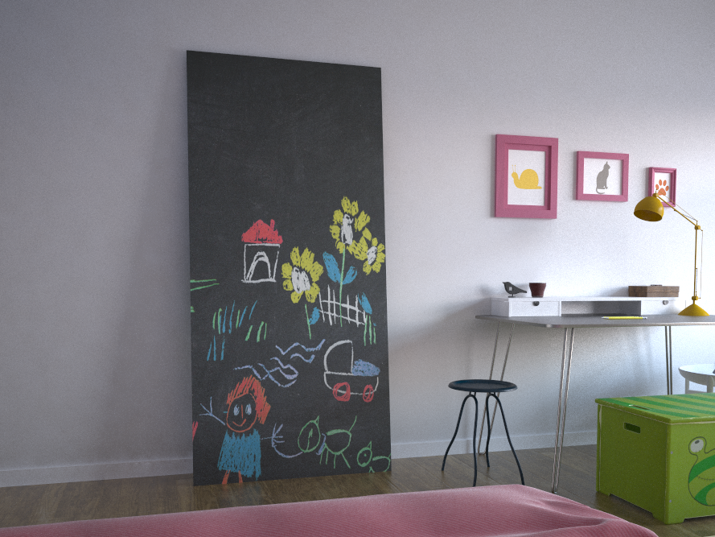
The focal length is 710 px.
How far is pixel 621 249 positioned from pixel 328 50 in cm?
198

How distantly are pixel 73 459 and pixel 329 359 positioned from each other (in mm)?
1279

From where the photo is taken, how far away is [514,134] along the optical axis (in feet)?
12.9

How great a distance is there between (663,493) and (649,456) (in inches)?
6.0

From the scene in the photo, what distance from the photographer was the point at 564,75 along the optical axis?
158 inches

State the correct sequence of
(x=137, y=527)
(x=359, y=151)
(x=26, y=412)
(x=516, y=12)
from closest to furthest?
(x=137, y=527)
(x=26, y=412)
(x=359, y=151)
(x=516, y=12)

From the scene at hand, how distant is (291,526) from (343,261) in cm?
221

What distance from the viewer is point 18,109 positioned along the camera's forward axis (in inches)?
127

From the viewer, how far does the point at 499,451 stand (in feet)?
12.7

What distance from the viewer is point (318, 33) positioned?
362 cm

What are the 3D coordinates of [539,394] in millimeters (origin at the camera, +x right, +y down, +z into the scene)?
(1019, 703, 3952)

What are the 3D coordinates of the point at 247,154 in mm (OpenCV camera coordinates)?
(-524, -541, 3436)

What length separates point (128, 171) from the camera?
3359 mm

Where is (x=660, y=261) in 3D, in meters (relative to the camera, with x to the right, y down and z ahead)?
(1.78, -0.04, 4.18)

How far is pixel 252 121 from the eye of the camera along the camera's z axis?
3461 millimetres

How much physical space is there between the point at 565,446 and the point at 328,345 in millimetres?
1561

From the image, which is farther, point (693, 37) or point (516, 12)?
point (693, 37)

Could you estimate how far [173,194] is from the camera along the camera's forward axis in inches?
134

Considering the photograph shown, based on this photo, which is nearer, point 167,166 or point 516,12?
point 167,166

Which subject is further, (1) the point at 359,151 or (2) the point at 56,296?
(1) the point at 359,151

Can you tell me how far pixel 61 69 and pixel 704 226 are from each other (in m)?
3.60

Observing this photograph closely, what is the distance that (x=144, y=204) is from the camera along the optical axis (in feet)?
11.1

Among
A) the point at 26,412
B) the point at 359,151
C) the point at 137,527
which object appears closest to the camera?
the point at 137,527
